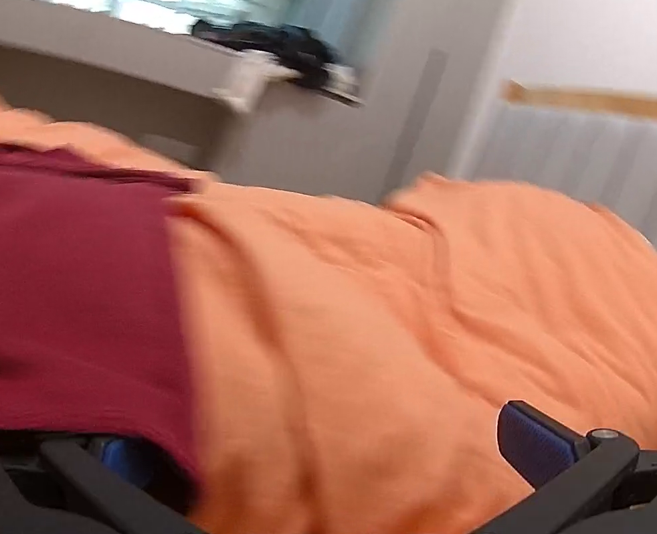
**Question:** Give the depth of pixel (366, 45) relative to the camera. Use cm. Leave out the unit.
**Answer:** 210.3

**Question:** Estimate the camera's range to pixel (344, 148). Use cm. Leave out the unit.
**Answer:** 205.7

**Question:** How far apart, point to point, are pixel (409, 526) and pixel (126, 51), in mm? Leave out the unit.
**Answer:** 1890

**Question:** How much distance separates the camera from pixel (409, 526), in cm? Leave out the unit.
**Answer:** 21.1

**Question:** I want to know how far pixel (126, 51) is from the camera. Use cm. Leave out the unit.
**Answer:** 164.0

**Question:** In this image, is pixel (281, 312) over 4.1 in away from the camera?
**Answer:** yes

